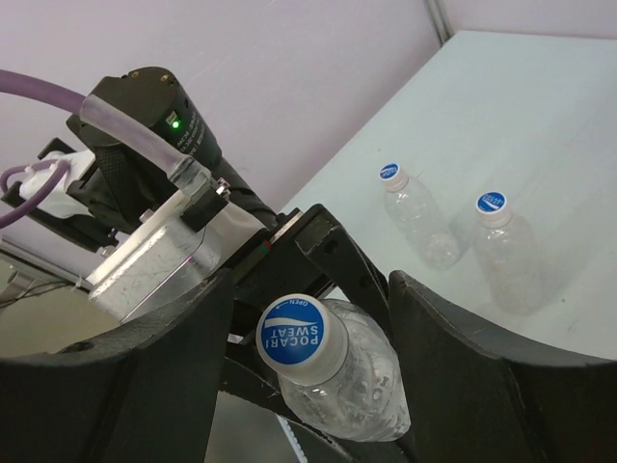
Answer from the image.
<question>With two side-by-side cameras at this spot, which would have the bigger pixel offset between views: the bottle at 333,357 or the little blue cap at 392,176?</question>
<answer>The bottle</answer>
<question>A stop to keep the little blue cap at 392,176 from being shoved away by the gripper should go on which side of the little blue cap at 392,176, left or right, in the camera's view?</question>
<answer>Right</answer>
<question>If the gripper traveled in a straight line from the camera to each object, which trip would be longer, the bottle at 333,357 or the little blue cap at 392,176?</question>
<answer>The little blue cap</answer>
